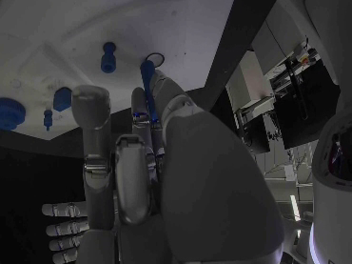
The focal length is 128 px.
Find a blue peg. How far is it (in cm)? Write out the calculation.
Position in the image: (109, 55)
Opposite edges: (108, 42), (108, 73)
Span in the image = 73 - 42 = 31 px
Real span: about 2.4 cm
Distance from the camera = focal length * real span / span in the image = 128 * 2.4 / 31 = 9.9 cm
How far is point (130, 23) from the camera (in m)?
0.085
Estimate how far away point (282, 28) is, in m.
0.581
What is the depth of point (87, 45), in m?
0.084
